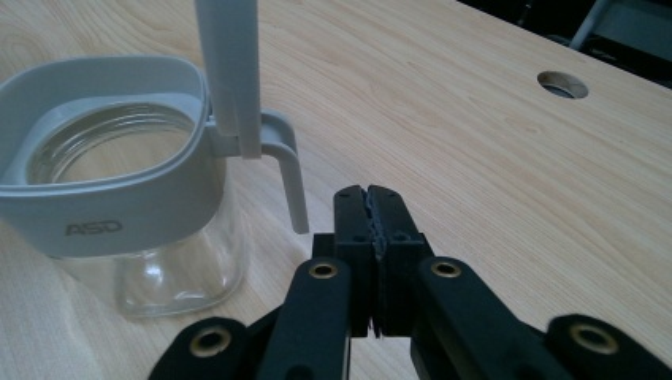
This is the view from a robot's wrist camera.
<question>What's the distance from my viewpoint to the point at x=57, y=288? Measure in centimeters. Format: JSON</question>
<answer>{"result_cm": 18}</answer>
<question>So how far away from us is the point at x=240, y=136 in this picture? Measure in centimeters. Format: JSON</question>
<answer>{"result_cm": 12}</answer>
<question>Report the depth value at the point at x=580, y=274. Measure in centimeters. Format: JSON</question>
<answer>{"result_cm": 21}</answer>
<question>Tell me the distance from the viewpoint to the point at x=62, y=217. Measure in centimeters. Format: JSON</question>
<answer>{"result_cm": 11}</answer>
